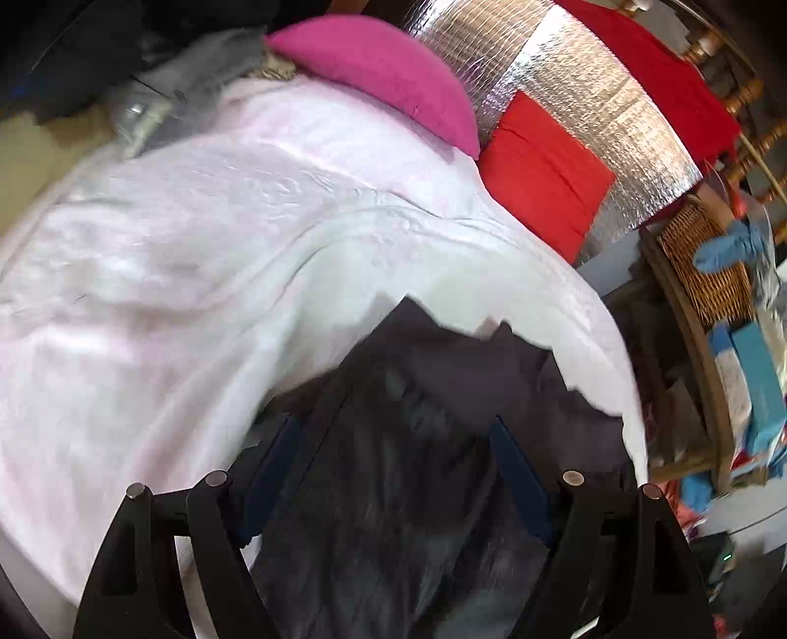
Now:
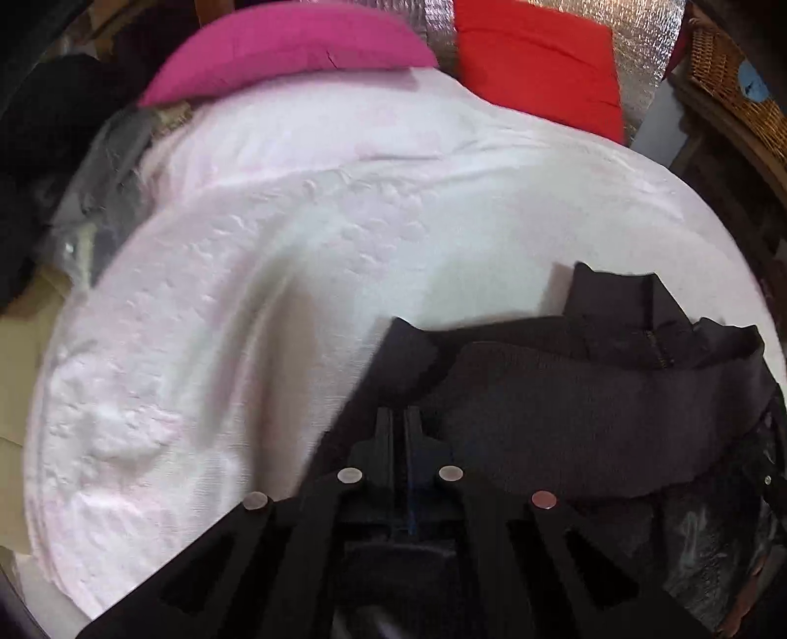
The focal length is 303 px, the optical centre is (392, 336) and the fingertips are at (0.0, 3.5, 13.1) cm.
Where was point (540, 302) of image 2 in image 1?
[475, 331]
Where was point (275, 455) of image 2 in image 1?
[301, 349]
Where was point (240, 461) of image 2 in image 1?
[279, 343]
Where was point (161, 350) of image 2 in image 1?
[211, 243]
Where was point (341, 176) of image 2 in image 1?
[377, 197]
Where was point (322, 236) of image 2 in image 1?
[359, 232]
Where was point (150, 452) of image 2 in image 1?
[184, 312]
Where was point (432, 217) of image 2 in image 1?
[427, 256]
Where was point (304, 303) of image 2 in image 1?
[339, 265]
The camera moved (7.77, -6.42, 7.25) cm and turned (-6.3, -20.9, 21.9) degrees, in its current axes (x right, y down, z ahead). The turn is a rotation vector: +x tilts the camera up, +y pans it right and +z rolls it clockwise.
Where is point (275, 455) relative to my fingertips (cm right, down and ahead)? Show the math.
In image 1: (301, 349)
Lens distortion: large, but it mostly cancels out here
With the camera's turn undone = (301, 349) rotated by (6.3, 20.9, -21.9) degrees = (416, 327)
Disparity in x = 416 - 275 = 141 px
Pixels from centre = 416 - 392 = 24 px
Depth = (focal length * move right - pixels from centre * move ahead) / disparity = (303 * 7.77 - 24 * 7.25) / 141 = (2354.31 - 174) / 141 = 2180.31 / 141 = 15.5 cm
Right of the camera ~ -6.8 cm
Down from the camera ~ 6.8 cm
From the fingertips = (right, down, depth) - fingertips = (-6.8, 6.8, 15.5) - (0.0, 3.5, 13.1) = (-6.8, 3.3, 2.4) cm
Would closing now pinch that exact spot? no
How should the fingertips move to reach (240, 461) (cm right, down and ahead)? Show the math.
In image 1: (279, 343)
Lens distortion: too large to triangulate
Estimated depth ~ 14.6 cm
Right of the camera ~ -8.7 cm
Down from the camera ~ 7.1 cm
From the fingertips = (right, down, depth) - fingertips = (-8.7, 7.1, 14.6) - (0.0, 3.5, 13.1) = (-8.7, 3.6, 1.5) cm
Would closing now pinch that exact spot? no
